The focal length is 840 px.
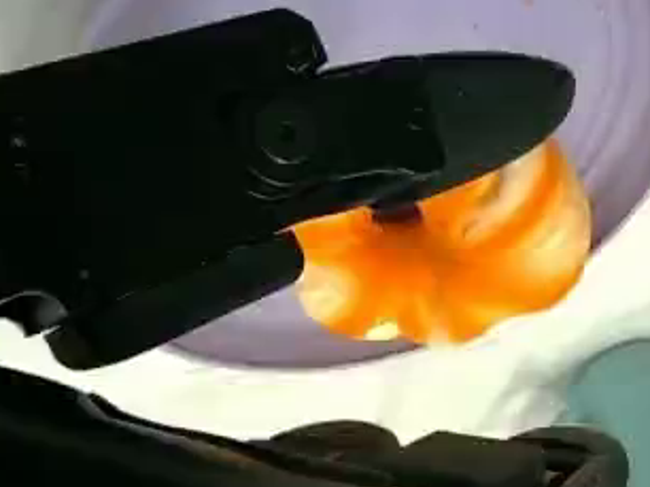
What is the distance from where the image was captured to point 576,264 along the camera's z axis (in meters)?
0.26

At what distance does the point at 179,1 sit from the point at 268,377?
0.625ft

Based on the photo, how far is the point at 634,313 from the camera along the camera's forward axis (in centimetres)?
40.0

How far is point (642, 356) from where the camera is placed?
418 mm

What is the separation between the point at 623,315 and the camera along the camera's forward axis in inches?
15.73

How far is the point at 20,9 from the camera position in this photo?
8.42 inches

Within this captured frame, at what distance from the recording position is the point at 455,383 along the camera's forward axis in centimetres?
40.5

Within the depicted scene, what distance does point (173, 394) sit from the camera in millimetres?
354

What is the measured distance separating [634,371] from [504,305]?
0.18 metres

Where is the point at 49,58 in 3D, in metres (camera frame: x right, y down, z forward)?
(-0.067, -0.045, 0.225)

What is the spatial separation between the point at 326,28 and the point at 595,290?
20.3cm

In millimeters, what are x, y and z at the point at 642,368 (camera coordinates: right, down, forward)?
(165, 65, 413)

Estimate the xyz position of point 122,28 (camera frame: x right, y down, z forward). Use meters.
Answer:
(-0.044, -0.047, 0.200)

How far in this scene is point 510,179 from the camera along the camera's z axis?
24.0 centimetres

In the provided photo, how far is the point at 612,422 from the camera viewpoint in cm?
40.5
